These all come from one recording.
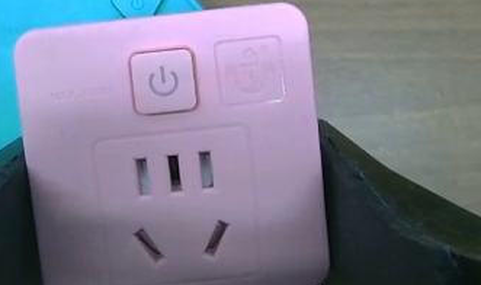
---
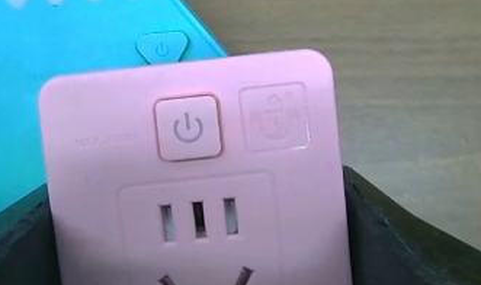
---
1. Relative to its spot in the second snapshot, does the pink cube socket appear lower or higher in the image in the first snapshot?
higher
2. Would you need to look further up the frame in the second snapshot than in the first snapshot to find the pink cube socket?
no
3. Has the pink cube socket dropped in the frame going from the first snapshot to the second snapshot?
yes
